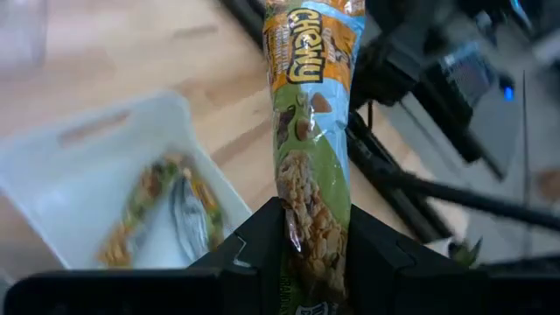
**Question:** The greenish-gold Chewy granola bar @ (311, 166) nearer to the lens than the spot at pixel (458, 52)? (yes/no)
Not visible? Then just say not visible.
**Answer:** Yes

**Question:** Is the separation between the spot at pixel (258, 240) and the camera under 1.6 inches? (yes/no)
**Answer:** No

